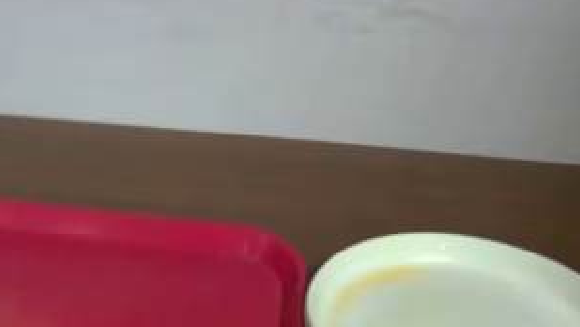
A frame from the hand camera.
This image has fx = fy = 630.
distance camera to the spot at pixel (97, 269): 0.397 metres
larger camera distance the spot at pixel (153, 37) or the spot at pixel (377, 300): the spot at pixel (153, 37)
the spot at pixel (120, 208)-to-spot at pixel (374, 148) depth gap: 0.155 metres
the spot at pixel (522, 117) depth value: 0.626 metres
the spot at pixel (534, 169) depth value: 0.625 metres
